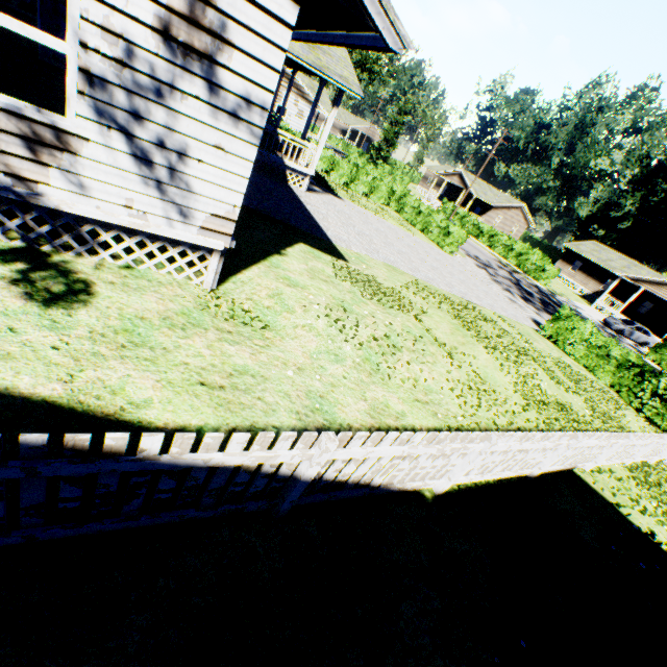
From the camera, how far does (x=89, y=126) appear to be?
159 inches

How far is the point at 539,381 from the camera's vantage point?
33.6 feet

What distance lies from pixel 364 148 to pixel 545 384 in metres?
81.5

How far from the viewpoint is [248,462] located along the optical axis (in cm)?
258

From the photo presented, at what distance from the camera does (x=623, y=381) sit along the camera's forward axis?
15875 millimetres

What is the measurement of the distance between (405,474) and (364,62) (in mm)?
52836

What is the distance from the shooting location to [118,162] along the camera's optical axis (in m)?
4.35

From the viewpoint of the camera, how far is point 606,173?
229ft

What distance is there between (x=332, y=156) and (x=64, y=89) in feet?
75.5

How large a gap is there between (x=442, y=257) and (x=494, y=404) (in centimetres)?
1698

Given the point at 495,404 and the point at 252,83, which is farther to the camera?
the point at 495,404

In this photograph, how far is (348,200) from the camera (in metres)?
21.8

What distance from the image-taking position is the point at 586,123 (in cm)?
7444

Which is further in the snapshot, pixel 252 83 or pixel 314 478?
pixel 252 83

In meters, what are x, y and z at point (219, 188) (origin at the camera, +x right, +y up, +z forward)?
(-1.70, 2.16, 4.96)

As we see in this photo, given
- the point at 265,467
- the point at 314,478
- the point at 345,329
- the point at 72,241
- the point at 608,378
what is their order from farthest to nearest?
the point at 608,378 > the point at 345,329 > the point at 72,241 > the point at 314,478 > the point at 265,467

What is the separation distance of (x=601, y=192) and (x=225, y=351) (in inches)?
3976

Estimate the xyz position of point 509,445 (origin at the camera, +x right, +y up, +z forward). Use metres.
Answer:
(2.36, -1.50, 4.47)

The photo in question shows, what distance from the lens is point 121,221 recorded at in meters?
4.71

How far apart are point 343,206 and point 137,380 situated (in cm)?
1626

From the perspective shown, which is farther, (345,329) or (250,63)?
(345,329)

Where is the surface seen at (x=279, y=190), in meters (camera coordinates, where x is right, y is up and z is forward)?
(-2.11, 5.64, 13.13)

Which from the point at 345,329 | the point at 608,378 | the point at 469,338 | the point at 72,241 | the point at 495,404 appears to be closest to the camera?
the point at 72,241
